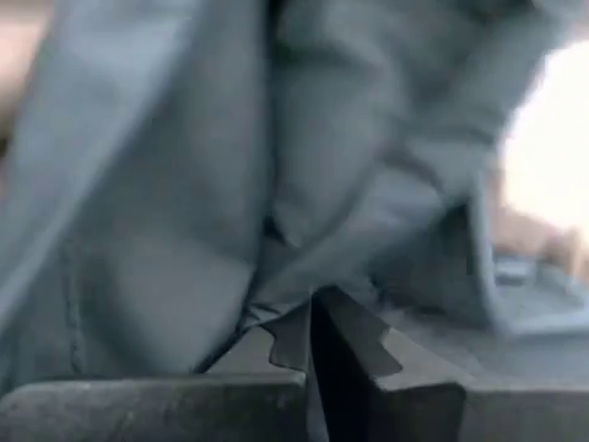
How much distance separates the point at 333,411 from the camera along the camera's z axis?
7.9 centimetres

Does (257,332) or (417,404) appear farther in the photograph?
(257,332)

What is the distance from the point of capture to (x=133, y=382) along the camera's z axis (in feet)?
0.110

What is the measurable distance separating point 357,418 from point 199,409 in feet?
0.131

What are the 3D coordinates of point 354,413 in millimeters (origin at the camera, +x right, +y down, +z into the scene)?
(10, 32, 67)

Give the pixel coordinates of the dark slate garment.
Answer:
(184, 184)

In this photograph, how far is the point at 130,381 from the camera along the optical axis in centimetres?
3.4

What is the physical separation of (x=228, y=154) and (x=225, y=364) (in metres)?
0.055

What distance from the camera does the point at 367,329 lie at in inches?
2.90

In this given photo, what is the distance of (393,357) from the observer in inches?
2.49

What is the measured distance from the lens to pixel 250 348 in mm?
65

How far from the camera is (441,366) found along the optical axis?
6.2cm

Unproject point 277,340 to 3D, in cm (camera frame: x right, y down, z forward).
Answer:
(-0.3, 2.0, 6.7)

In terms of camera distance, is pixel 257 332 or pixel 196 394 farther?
pixel 257 332

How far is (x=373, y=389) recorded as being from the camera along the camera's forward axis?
0.189 feet
